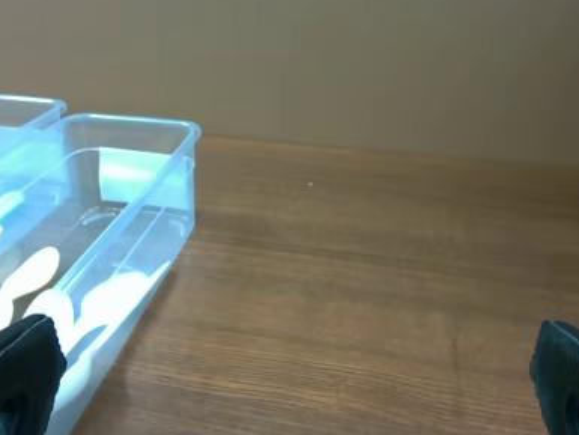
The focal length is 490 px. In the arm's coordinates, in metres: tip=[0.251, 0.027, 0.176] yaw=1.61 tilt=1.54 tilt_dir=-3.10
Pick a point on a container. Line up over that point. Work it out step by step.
Container: at (87, 187)
Where the gripper would land: below the image
Offset right in the image ≈ -0.202 m
Offset up in the image ≈ 0.345 m
Image right, in the arm's axes = (cos(yaw), sin(yaw)) = (cos(1.61), sin(1.61)) = (-0.039, 0.999)
Image up, in the arm's axes = (-sin(yaw), cos(yaw)) = (-0.999, -0.039)
Move = offset right × image right + offset up × image up = -0.202 × (-0.039, 0.999) + 0.345 × (-0.999, -0.039) = (-0.337, -0.215) m
New position = tip + move = (0.251, 0.027) + (-0.337, -0.215) = (-0.086, -0.188) m
Length of the move = √((-0.337)² + (-0.215)²) = 0.400 m
Lined up already (within 0.02 m)? 0.400 ≥ 0.02, so no
